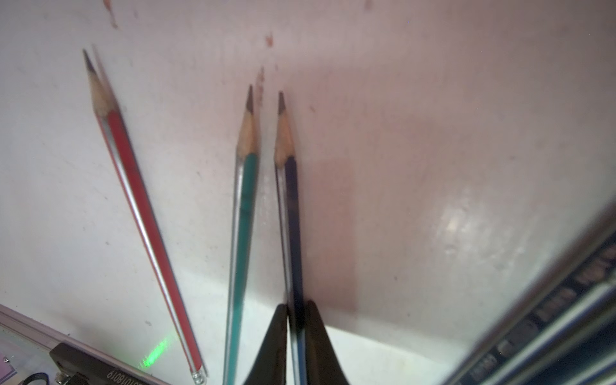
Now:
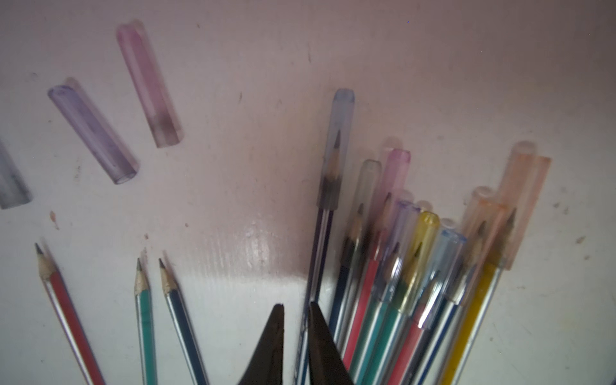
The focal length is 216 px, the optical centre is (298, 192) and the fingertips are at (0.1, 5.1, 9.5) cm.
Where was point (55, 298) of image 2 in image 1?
[116, 151]
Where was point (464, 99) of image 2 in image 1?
out of view
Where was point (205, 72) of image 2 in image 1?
out of view
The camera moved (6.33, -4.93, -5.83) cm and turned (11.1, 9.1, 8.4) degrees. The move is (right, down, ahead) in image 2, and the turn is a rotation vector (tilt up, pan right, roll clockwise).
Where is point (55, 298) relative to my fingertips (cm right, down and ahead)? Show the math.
Same point in image 1: (116, 151)
Lens distortion: small, but non-square pixels can throw off triangulation
Depth ≈ 13.6 cm
Right of the camera ≈ -15.3 cm
Down from the camera ≈ 6.3 cm
From the fingertips = (right, down, depth) − fingertips = (-15.3, 6.3, 13.6) − (0.1, 5.1, 9.5) = (-15.4, 1.2, 4.1) cm
Is that point where the fingertips would close? no
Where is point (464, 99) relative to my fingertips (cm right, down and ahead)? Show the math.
Same point in image 1: out of view, so can't triangulate
Depth ≈ 9.0 cm
Right of the camera ≈ 7.0 cm
Down from the camera ≈ -3.6 cm
From the fingertips = (right, down, depth) − fingertips = (7.0, -3.6, 9.0) − (0.1, 5.1, 9.5) = (6.9, -8.7, -0.5) cm
Is that point where the fingertips would close? no
